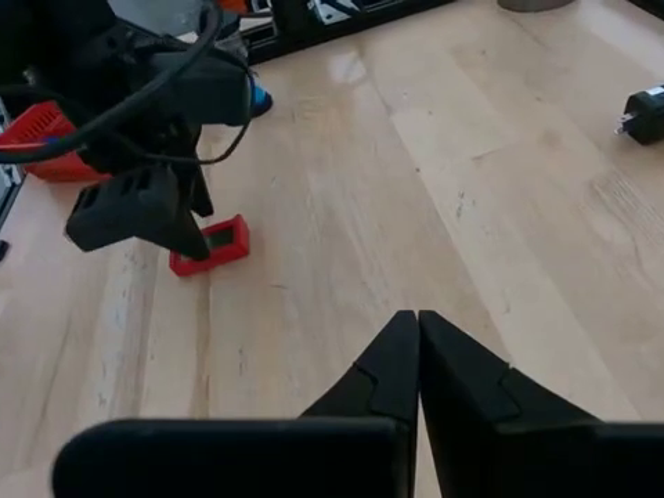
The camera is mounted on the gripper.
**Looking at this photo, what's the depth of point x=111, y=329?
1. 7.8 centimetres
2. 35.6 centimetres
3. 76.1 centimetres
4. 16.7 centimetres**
2.

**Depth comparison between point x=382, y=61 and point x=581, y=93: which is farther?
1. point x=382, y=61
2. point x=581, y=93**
1.

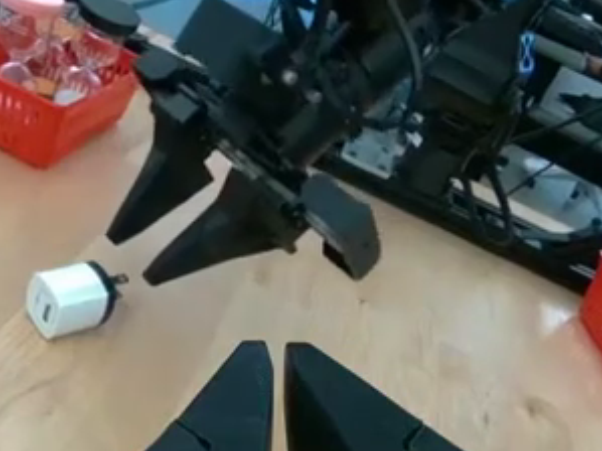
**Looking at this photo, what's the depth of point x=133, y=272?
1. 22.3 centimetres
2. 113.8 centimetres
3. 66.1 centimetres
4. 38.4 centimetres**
4.

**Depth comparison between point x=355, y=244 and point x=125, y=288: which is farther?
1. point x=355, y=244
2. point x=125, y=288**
2.

